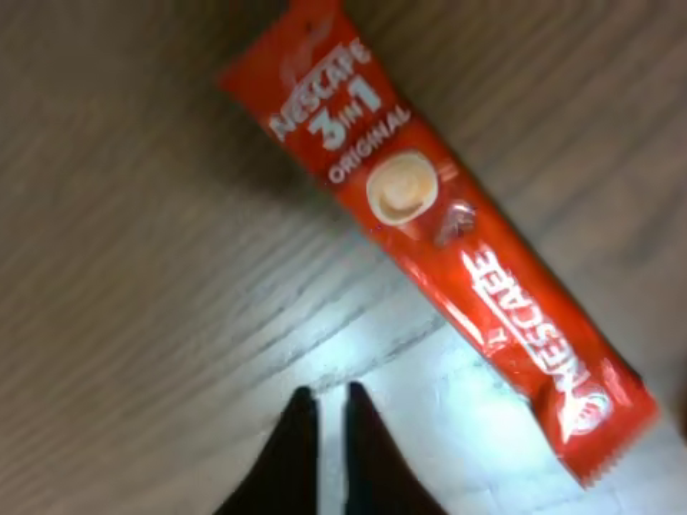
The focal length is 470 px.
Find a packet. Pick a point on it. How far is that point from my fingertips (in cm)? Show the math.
Where the fingertips would meet: pixel (321, 426), depth ≈ 9.5 cm
Packet: pixel (308, 80), depth ≈ 11.4 cm
Ahead = object depth − fingertip depth = 11.4 − 9.5 = 1.9 cm
Right of the fingertips ≈ -0.3 cm
Down from the fingertips ≈ -7.8 cm
Total distance = √(ahead² + right² + down²) = √(1.9² + (-0.3)² + (-7.8)²) = 8.0 cm
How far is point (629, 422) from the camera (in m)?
0.135
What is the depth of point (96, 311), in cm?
14.9
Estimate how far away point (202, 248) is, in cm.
13.8
